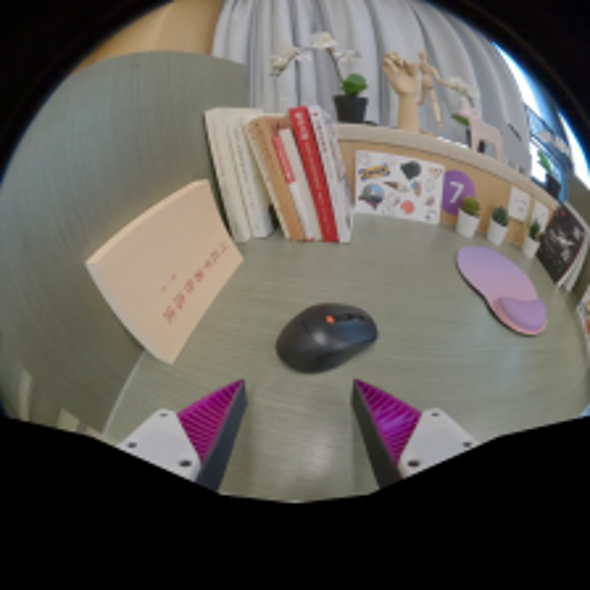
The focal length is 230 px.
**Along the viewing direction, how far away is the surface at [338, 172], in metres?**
0.354 metres

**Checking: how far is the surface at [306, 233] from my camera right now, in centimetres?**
40.1 centimetres

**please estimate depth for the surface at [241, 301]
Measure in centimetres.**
31.1 centimetres

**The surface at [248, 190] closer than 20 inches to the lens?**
Yes

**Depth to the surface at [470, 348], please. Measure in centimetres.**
21.7 centimetres

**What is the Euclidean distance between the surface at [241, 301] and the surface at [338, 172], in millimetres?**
269 millimetres

